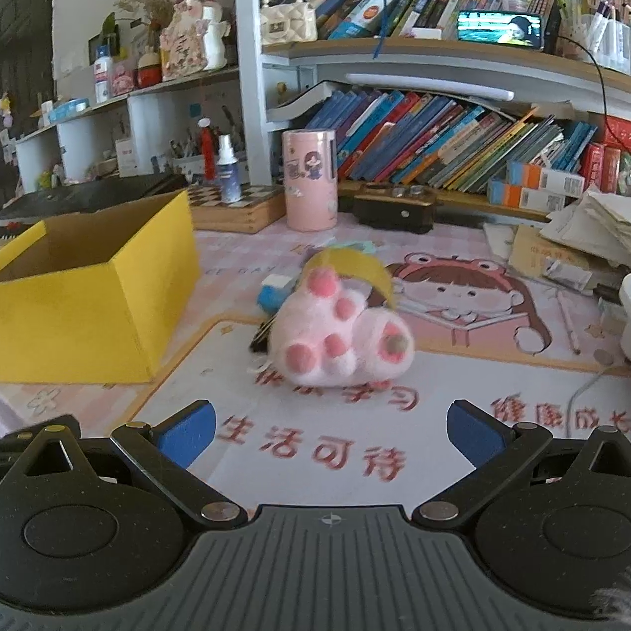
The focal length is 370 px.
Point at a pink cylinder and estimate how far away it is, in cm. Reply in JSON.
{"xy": [310, 151], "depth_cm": 52.3}
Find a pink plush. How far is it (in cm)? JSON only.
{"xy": [327, 337], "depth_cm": 25.8}
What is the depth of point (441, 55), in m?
0.55
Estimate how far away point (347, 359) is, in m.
0.26
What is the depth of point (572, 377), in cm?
28.7
